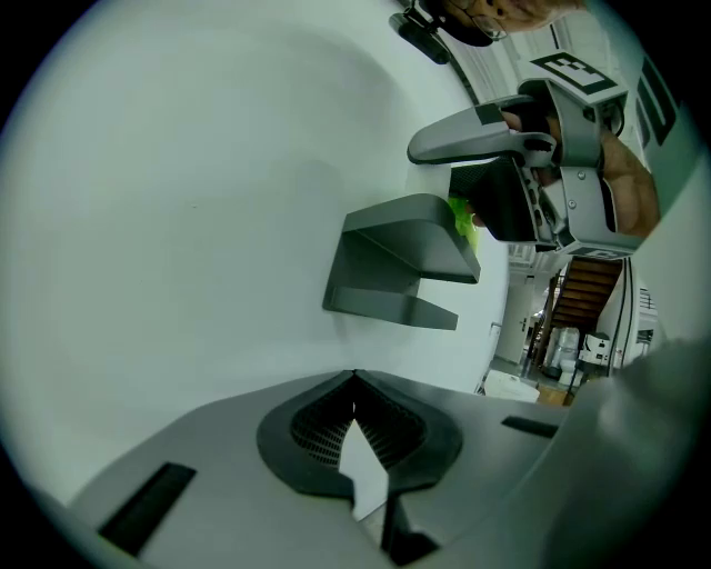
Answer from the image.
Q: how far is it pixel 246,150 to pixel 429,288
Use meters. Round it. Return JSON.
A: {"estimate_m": 0.32}
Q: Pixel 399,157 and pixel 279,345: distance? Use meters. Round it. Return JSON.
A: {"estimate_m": 0.28}
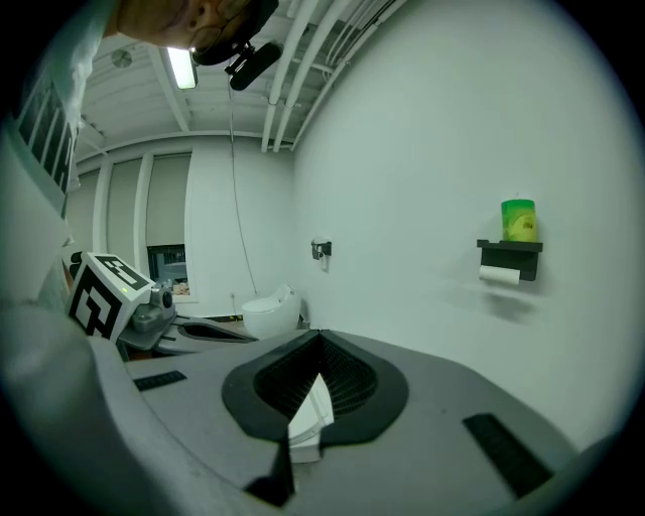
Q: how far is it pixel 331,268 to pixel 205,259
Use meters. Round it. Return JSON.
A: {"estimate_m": 1.93}
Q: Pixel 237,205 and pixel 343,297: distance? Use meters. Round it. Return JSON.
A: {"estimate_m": 2.06}
